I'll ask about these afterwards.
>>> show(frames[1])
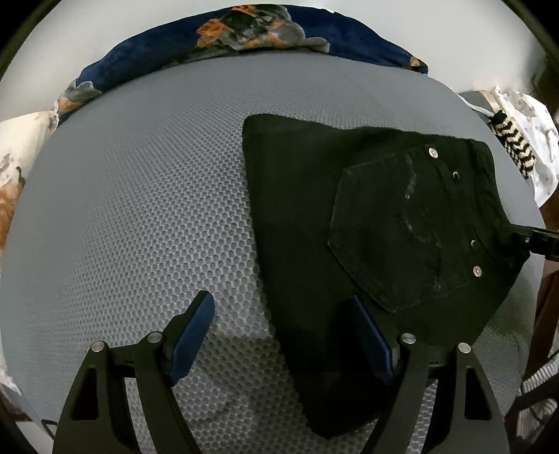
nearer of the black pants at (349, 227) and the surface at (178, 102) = black pants at (349, 227)
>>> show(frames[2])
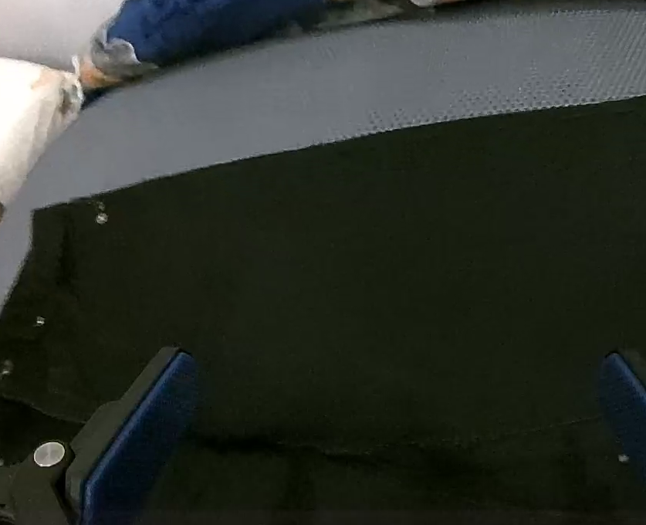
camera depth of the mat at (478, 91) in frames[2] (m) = 0.291
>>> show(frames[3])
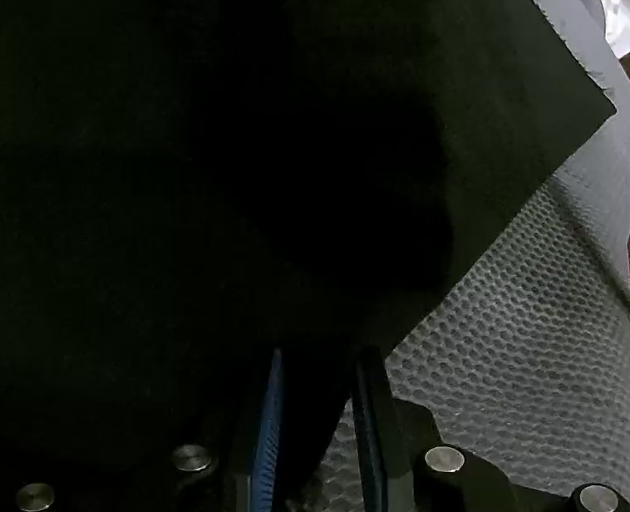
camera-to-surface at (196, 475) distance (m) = 0.076
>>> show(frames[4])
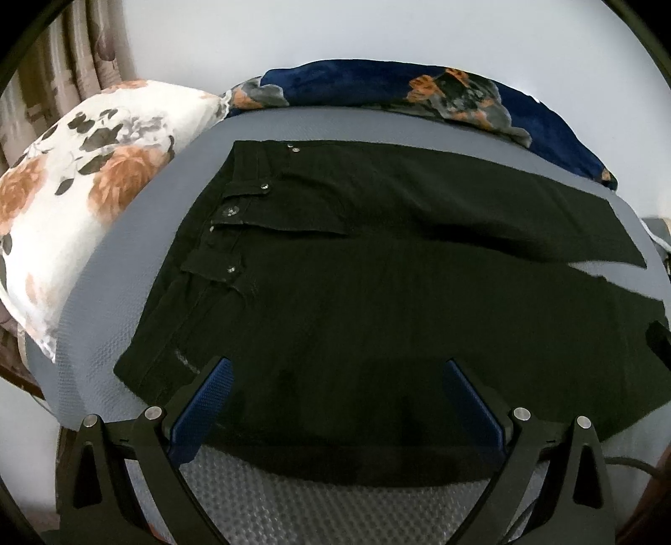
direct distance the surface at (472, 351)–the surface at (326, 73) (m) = 0.547
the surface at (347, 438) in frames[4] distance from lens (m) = 0.135
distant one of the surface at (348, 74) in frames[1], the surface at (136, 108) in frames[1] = surface at (348, 74) in frames[1]
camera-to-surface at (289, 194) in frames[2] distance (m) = 0.299
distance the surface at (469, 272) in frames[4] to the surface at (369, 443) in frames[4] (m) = 0.159
